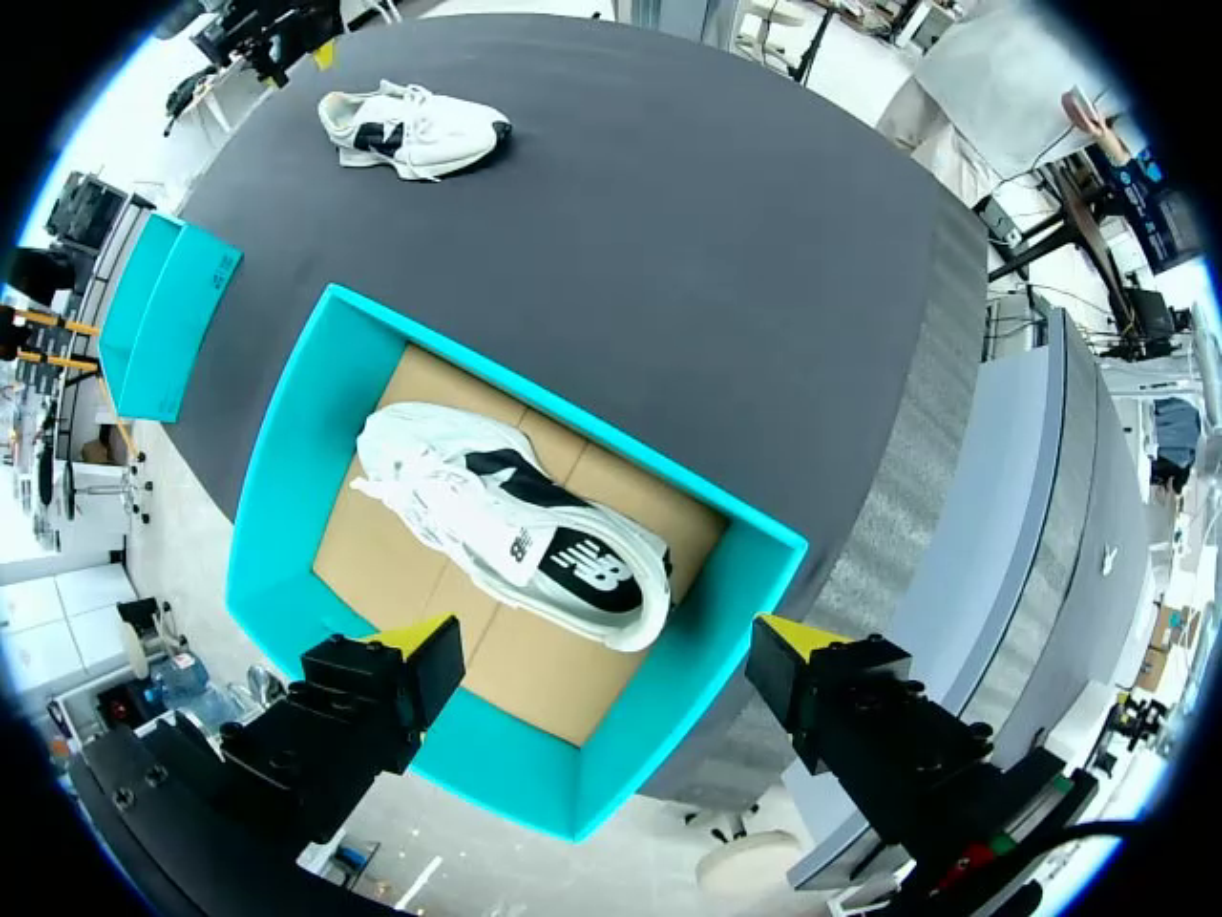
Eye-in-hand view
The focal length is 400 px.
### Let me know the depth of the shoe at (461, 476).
Depth: 26.2cm.

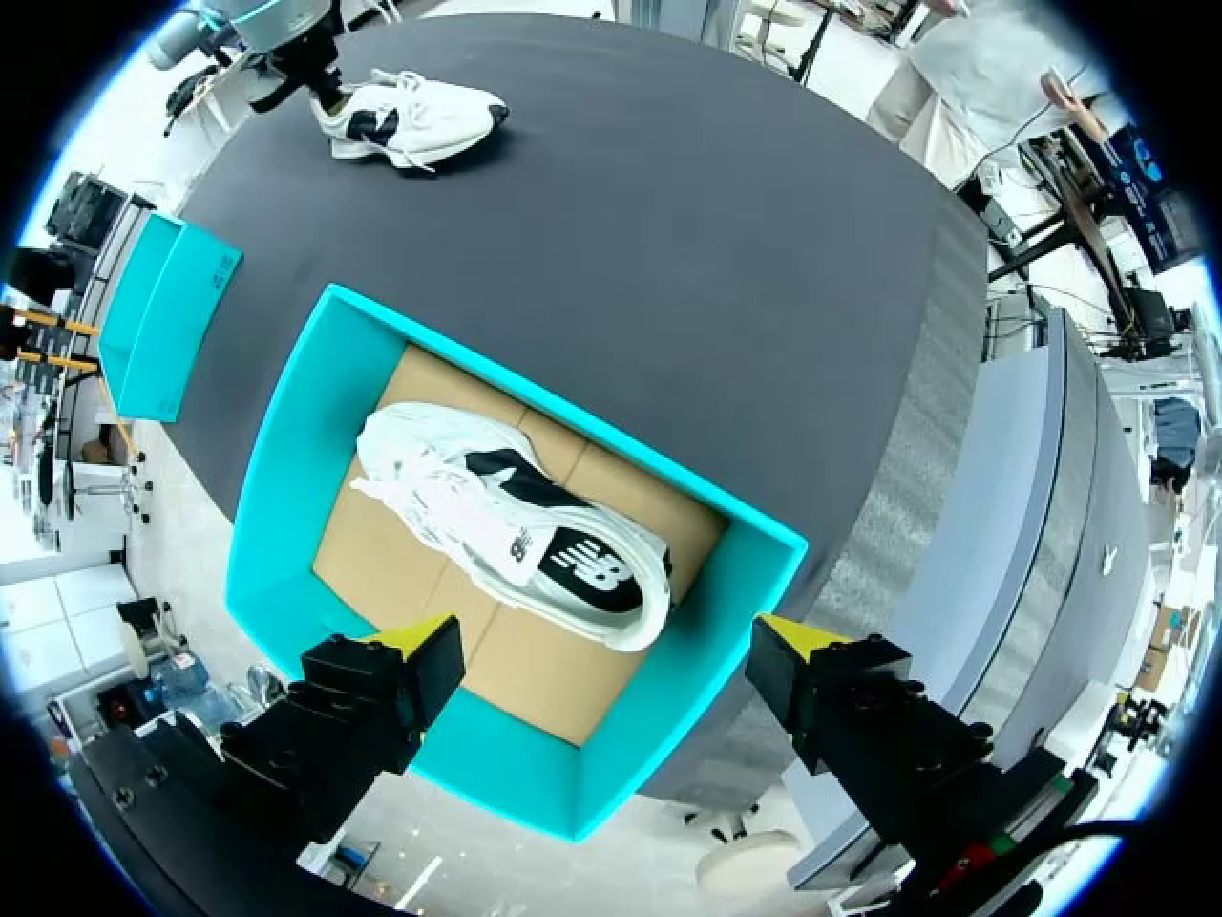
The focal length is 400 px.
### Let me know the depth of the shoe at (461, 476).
Depth: 26.2cm.

